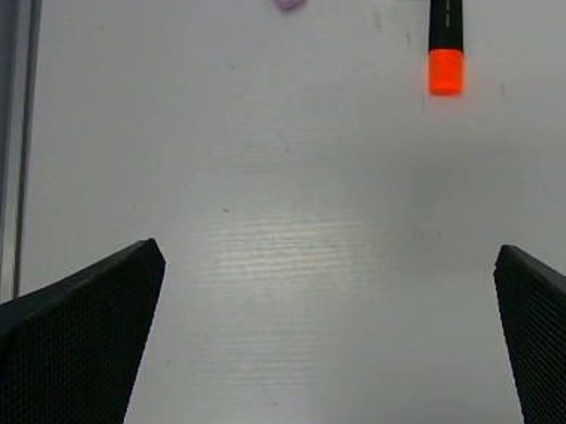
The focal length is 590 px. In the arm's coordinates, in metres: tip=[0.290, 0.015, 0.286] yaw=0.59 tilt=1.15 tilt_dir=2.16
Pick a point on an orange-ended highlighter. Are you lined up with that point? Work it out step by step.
Orange-ended highlighter: pixel (445, 45)
Going straight down, the gripper lands at: (342, 311)
Error right in the image: about 0.076 m
Error up in the image: about 0.202 m
Image right, in the arm's axes = (cos(yaw), sin(yaw)) = (cos(0.59), sin(0.59)) = (0.831, 0.556)
Image up, in the arm's axes = (-sin(yaw), cos(yaw)) = (-0.556, 0.831)
Move = error right * image right + error up * image up = 0.076 * (0.831, 0.556) + 0.202 * (-0.556, 0.831) = (-0.049, 0.210) m
Goal = tip + move = (0.290, 0.015) + (-0.049, 0.210) = (0.241, 0.225) m
Distance to move = sqrt((-0.049)^2 + 0.210^2) = 0.216 m
Lined up (within 0.02 m)? 0.216 >= 0.02, so no
